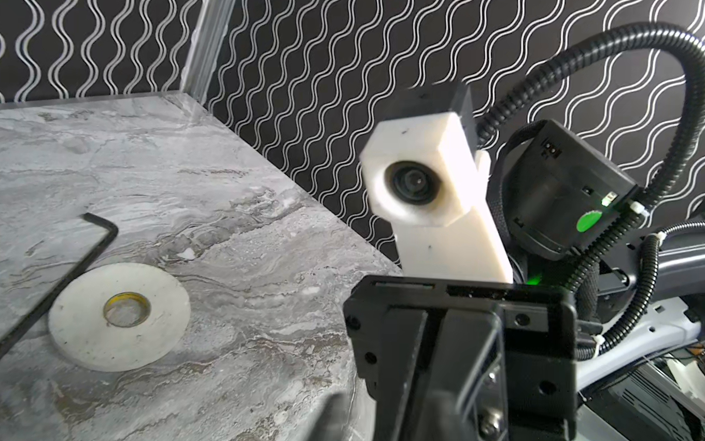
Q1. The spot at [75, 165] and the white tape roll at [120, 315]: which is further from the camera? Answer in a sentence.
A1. Depth comparison of the spot at [75, 165] and the white tape roll at [120, 315]: the farther is the spot at [75, 165].

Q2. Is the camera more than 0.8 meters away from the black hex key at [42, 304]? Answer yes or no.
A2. no

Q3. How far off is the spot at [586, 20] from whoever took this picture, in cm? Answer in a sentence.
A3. The camera sees the spot at [586, 20] at a depth of 46.3 centimeters.

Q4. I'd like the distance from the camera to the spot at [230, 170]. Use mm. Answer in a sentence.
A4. From the viewpoint of this photo, the spot at [230, 170] is 664 millimeters away.

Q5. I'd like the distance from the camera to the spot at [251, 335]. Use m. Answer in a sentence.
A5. Measured from the camera, the spot at [251, 335] is 0.460 meters away.

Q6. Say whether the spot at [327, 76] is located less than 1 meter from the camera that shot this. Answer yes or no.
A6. yes

